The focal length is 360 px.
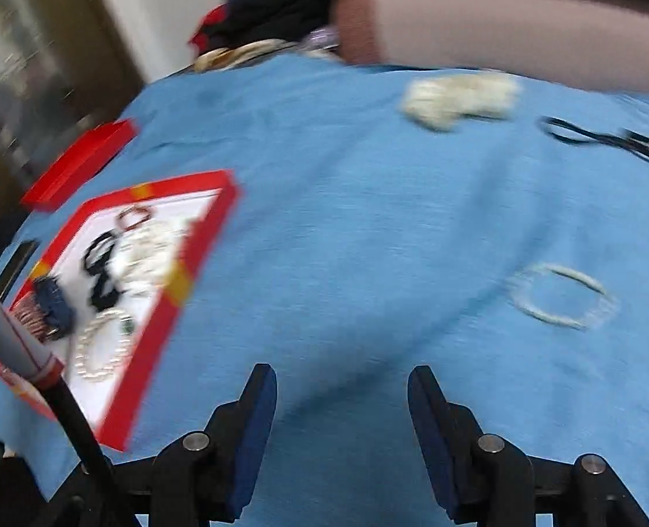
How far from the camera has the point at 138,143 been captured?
0.57 metres

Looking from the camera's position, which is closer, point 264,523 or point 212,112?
point 264,523

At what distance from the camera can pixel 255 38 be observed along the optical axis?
0.63 meters

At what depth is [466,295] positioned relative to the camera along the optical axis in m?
0.21

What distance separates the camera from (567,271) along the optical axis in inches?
7.71

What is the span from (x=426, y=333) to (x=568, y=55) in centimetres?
49.2

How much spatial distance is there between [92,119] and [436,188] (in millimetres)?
1183

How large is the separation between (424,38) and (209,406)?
0.57 metres

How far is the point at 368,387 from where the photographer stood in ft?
0.61

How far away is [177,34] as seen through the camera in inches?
37.88

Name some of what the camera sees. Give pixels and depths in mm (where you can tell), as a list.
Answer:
- cream scrunchie [458, 100]: 319 mm
- tray [208, 240]: 297 mm
- black cord [603, 138]
- white bead ring [563, 295]

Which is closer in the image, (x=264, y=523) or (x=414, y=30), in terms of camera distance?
(x=264, y=523)

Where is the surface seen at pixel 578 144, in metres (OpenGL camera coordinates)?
(0.246, 0.120, -0.271)

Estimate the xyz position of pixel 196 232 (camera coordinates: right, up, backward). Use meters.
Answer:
(-0.105, 0.026, -0.281)

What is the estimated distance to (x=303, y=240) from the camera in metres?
0.28

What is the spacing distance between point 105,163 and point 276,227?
0.49m

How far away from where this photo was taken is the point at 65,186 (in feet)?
1.64
